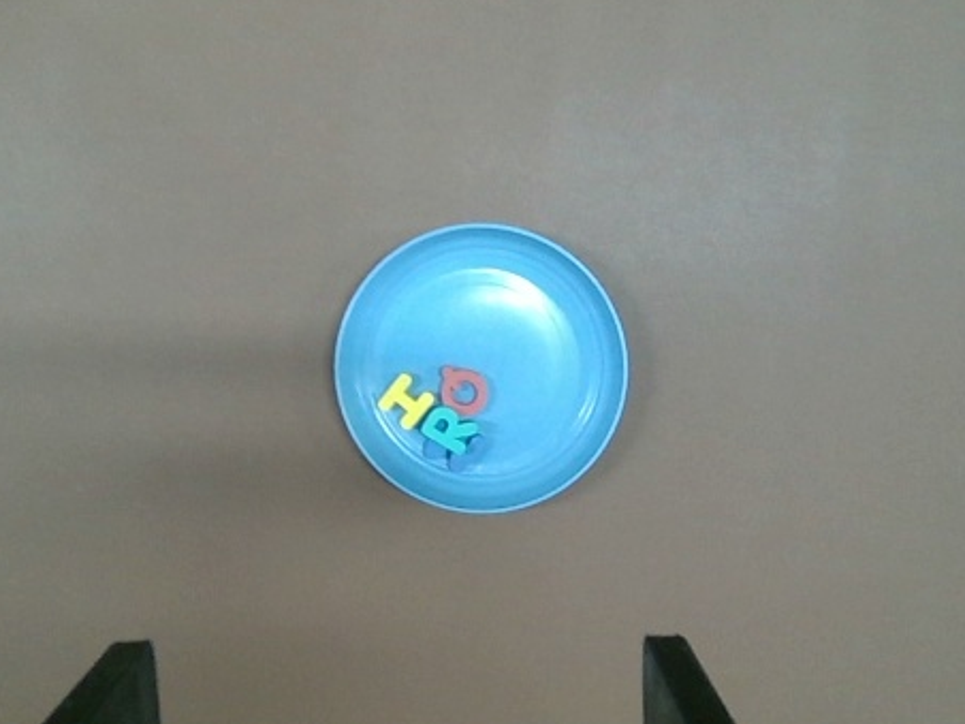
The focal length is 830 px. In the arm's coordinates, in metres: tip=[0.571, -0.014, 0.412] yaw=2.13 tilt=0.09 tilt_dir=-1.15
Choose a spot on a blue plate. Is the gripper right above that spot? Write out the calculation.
Blue plate: at (483, 351)
Where the gripper would land: (488, 373)
Offset right in the image ≈ -0.003 m
Offset up in the image ≈ 0.015 m
Image right, in the arm's axes = (cos(yaw), sin(yaw)) = (cos(2.13), sin(2.13)) = (-0.531, 0.848)
Image up, in the arm's axes = (-sin(yaw), cos(yaw)) = (-0.848, -0.531)
Move = offset right · image right + offset up · image up = -0.003 · (-0.531, 0.848) + 0.015 · (-0.848, -0.531) = (-0.011, -0.011) m
Goal = tip + move = (0.571, -0.014) + (-0.011, -0.011) = (0.560, -0.025) m
Distance to move = √((-0.011)² + (-0.011)²) = 0.016 m
Lined up (within 0.02 m)? 0.016 < 0.02, so yes
